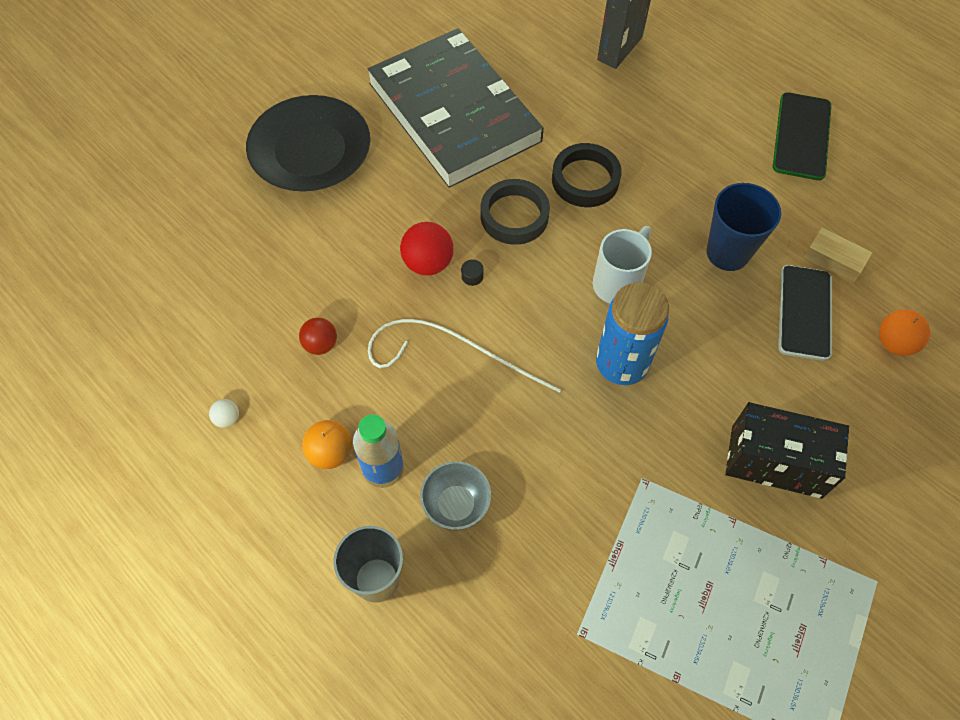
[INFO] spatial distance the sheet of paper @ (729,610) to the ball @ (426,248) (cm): 58.8
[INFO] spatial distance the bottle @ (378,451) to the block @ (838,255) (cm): 69.5
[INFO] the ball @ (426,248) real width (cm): 7.1
